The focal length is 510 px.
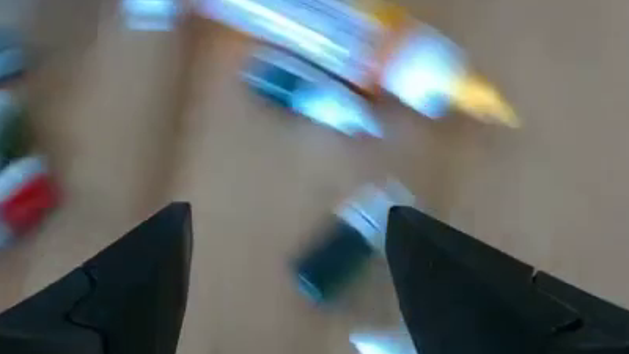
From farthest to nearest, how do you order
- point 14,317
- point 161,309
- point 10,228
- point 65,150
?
point 65,150 > point 10,228 > point 161,309 > point 14,317

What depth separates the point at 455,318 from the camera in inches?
3.32

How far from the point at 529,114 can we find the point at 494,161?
0.03 m

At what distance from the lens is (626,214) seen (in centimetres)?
19.9

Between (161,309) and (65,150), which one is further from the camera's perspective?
(65,150)

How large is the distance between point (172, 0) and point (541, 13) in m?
0.16

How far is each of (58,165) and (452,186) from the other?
0.484 ft

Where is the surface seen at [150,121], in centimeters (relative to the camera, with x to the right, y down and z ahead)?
(-6.5, -2.2, 19.3)

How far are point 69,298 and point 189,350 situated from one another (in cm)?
11.2

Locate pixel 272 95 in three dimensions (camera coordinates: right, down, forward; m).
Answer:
(-0.016, -0.031, 0.190)

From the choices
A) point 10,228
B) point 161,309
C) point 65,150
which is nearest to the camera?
point 161,309

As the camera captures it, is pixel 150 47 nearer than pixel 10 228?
No

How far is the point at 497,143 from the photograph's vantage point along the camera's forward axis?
20.4 centimetres

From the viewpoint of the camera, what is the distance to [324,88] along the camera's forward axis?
18.8 centimetres

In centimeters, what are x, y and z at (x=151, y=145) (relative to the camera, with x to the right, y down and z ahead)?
(-6.3, -1.2, 18.9)

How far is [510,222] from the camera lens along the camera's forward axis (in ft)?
0.63

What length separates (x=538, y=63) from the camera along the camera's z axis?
219 mm

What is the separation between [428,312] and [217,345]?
96 mm

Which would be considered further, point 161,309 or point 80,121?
point 80,121

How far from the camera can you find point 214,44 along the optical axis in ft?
0.68

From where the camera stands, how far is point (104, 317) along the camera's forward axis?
59mm

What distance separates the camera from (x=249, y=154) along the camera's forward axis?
192mm

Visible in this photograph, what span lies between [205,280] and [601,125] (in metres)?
0.16
